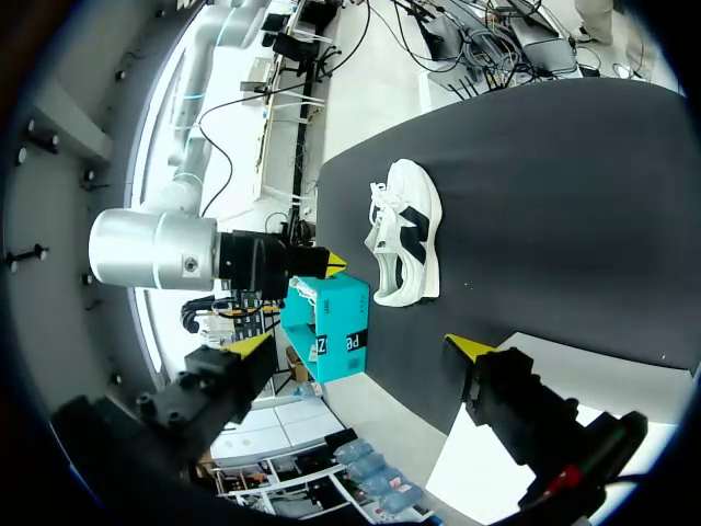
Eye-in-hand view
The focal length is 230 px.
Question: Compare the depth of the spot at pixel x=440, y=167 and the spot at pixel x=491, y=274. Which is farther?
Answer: spot at pixel x=440, y=167

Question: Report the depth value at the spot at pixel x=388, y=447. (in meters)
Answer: 1.76

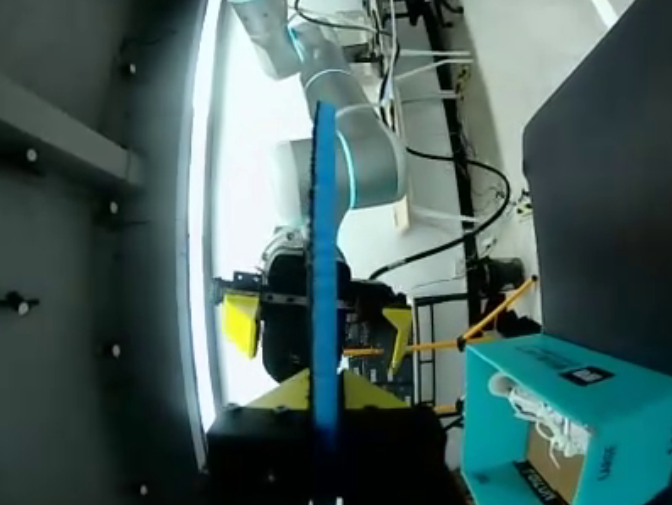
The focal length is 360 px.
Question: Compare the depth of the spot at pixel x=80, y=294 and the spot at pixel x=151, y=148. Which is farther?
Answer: spot at pixel x=151, y=148

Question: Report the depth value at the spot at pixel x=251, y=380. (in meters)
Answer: 3.22

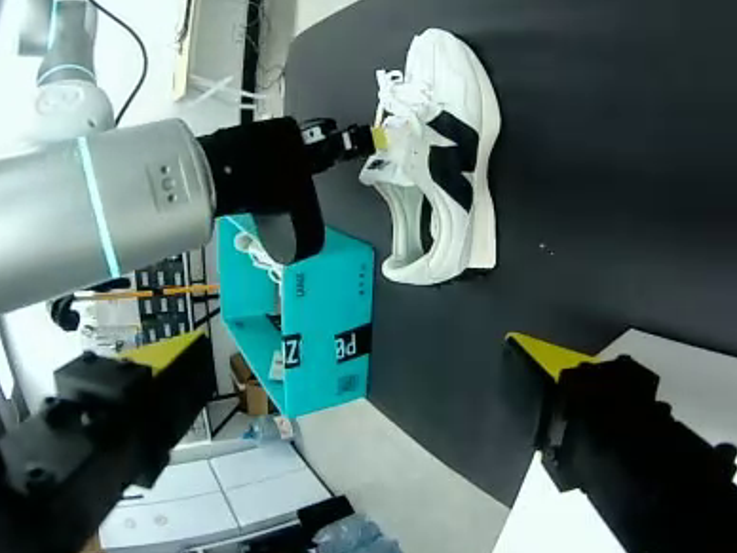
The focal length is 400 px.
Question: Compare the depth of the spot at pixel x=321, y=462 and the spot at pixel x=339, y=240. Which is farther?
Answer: spot at pixel x=321, y=462

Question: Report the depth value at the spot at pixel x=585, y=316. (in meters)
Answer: 0.35

